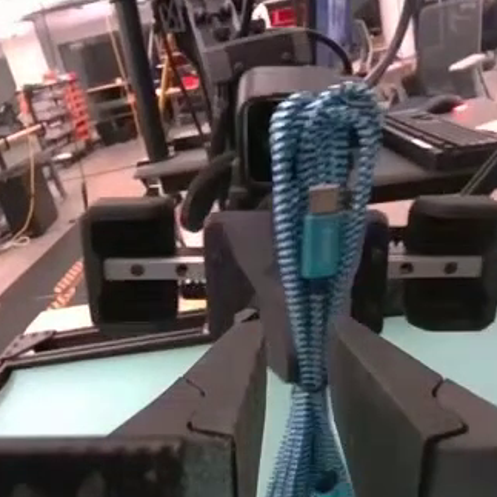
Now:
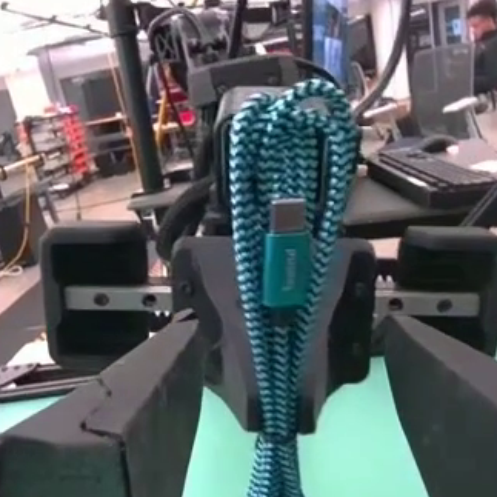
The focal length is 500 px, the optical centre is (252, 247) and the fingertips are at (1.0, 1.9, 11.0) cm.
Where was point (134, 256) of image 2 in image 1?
[164, 229]
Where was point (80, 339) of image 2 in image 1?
[117, 307]
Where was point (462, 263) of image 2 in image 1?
[467, 229]
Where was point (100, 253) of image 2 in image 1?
[135, 227]
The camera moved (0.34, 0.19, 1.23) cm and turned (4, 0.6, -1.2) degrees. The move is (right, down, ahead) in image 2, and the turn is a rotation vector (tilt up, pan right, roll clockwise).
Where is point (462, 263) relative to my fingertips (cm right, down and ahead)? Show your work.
Same point in image 1: (467, 229)
Lens distortion: small
With the camera's turn undone = (467, 229) rotated by (-4, -0.6, 1.2) degrees = (461, 268)
Parallax in y = 268 − 263 = 5 px, too small to triangulate
Estimated depth ≈ 19.0 cm
Right of the camera = (x − centre x) × depth / focal length = (462 − 252) × 19.0 / 500 = 8.0 cm
Down from the camera = (y − centre y) × depth / focal length = (263 − 247) × 19.0 / 500 = 0.6 cm
Offset = (right, down, depth) − fingertips = (8.0, 0.6, 19.0) − (1.0, 1.9, 11.0) = (7.0, -1.3, 8.0) cm
If I closed now, would that point be between the fingertips? no
